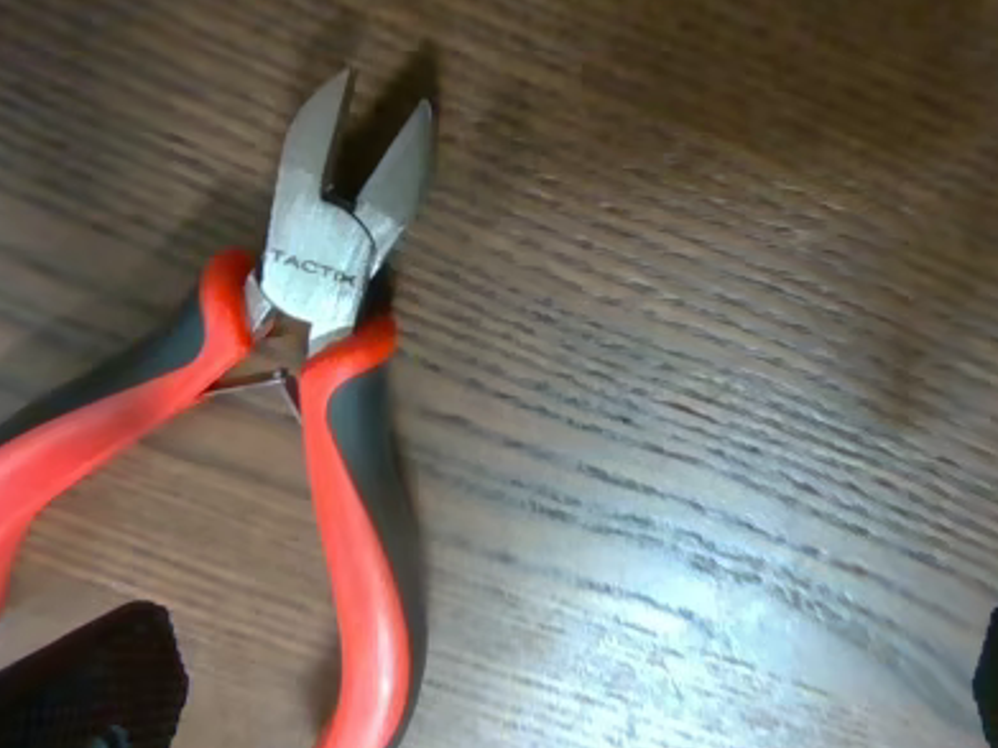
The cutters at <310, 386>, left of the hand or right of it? Left.
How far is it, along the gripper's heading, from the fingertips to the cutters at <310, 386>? Around 18 mm.
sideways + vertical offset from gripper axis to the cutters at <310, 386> Left: 32 mm, up: 24 mm.
